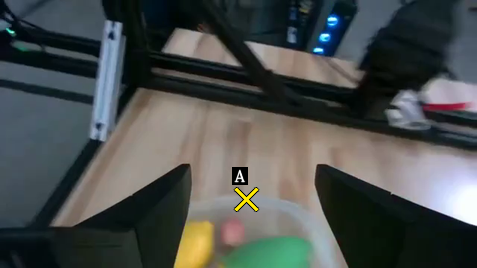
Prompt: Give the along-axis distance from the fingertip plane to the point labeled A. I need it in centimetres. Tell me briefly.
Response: Roughly 10.4 cm.

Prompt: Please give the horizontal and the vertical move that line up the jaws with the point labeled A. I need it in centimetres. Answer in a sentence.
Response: Shift it 0.2 cm left and 8.8 cm down.

